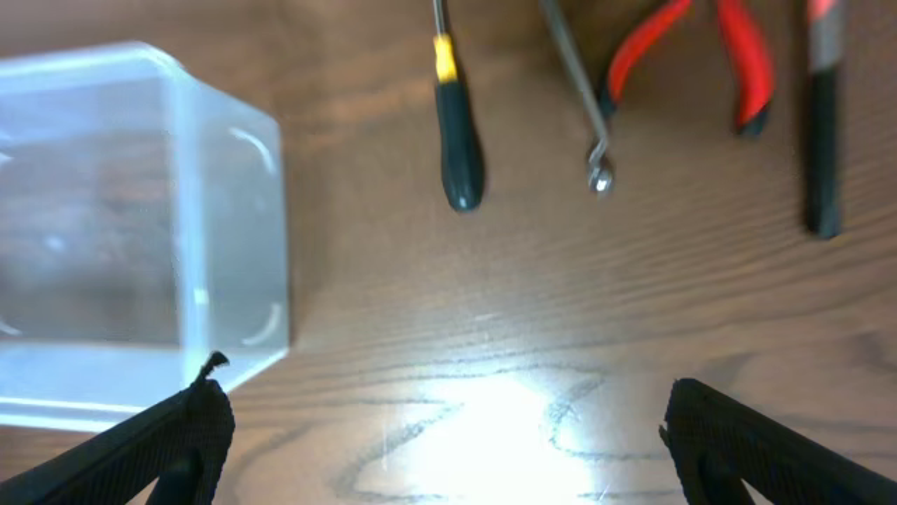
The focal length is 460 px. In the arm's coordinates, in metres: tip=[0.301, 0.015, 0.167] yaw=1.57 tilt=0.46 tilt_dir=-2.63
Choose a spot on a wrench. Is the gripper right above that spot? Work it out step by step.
Wrench: pixel (599, 166)
Where the gripper would land: (516, 299)
Offset right in the picture ~ 0.045 m
Offset up in the picture ~ 0.076 m
Picture right, in the arm's axes = (cos(yaw), sin(yaw)) = (cos(1.57), sin(1.57)) = (0.001, 1.000)
Picture up, in the arm's axes = (-sin(yaw), cos(yaw)) = (-1.000, 0.001)
Move = offset right * picture right + offset up * picture up = 0.045 * (0.001, 1.000) + 0.076 * (-1.000, 0.001) = (-0.076, 0.045) m
New position = tip + move = (0.301, 0.015) + (-0.076, 0.045) = (0.225, 0.060) m
Length of the move = sqrt((-0.076)**2 + 0.045**2) = 0.088 m
Lined up (within 0.02 m)? 0.088 >= 0.02, so no
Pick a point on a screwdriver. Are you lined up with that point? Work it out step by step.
Screwdriver: pixel (463, 153)
Where the gripper would land: (516, 299)
Offset right in the picture ~ -0.029 m
Offset up in the picture ~ 0.084 m
Picture right, in the arm's axes = (cos(yaw), sin(yaw)) = (cos(1.57), sin(1.57)) = (0.001, 1.000)
Picture up, in the arm's axes = (-sin(yaw), cos(yaw)) = (-1.000, 0.001)
Move = offset right * picture right + offset up * picture up = -0.029 * (0.001, 1.000) + 0.084 * (-1.000, 0.001) = (-0.084, -0.029) m
New position = tip + move = (0.301, 0.015) + (-0.084, -0.029) = (0.217, -0.014) m
Length of the move = sqrt((-0.084)**2 + (-0.029)**2) = 0.089 m
Lined up (within 0.02 m)? 0.089 >= 0.02, so no
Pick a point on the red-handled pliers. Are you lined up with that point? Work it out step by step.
Red-handled pliers: pixel (749, 54)
Where the gripper would land: (516, 299)
Offset right in the picture ~ 0.115 m
Offset up in the picture ~ 0.128 m
Picture right, in the arm's axes = (cos(yaw), sin(yaw)) = (cos(1.57), sin(1.57)) = (0.001, 1.000)
Picture up, in the arm's axes = (-sin(yaw), cos(yaw)) = (-1.000, 0.001)
Move = offset right * picture right + offset up * picture up = 0.115 * (0.001, 1.000) + 0.128 * (-1.000, 0.001) = (-0.128, 0.115) m
New position = tip + move = (0.301, 0.015) + (-0.128, 0.115) = (0.173, 0.130) m
Length of the move = sqrt((-0.128)**2 + 0.115**2) = 0.172 m
Lined up (within 0.02 m)? 0.172 >= 0.02, so no
